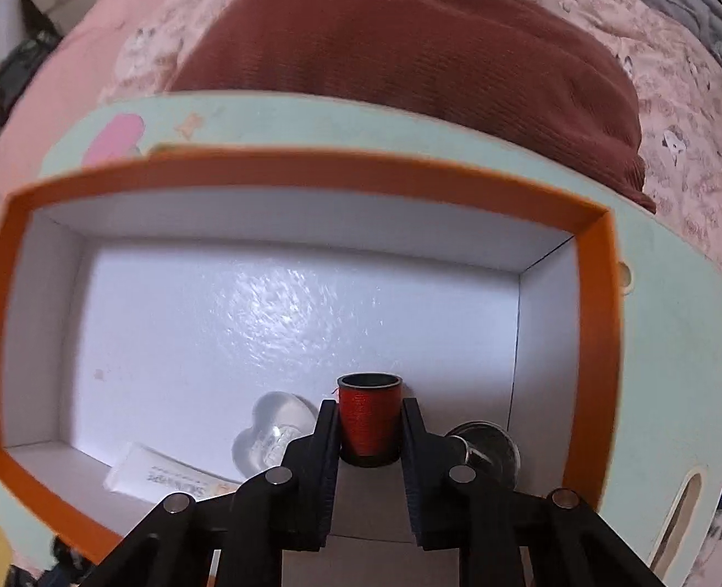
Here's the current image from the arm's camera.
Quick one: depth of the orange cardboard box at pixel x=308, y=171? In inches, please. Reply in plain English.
The orange cardboard box at pixel x=308, y=171 appears at a camera distance of 4 in.
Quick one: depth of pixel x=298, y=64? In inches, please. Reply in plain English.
Pixel x=298, y=64 appears at a camera distance of 6 in.
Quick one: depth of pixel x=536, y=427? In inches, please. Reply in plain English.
Pixel x=536, y=427 appears at a camera distance of 4 in.
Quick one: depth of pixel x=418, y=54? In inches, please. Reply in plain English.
Pixel x=418, y=54 appears at a camera distance of 5 in.
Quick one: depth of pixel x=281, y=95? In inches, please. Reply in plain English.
Pixel x=281, y=95 appears at a camera distance of 6 in.
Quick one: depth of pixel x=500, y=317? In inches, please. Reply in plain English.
Pixel x=500, y=317 appears at a camera distance of 5 in.
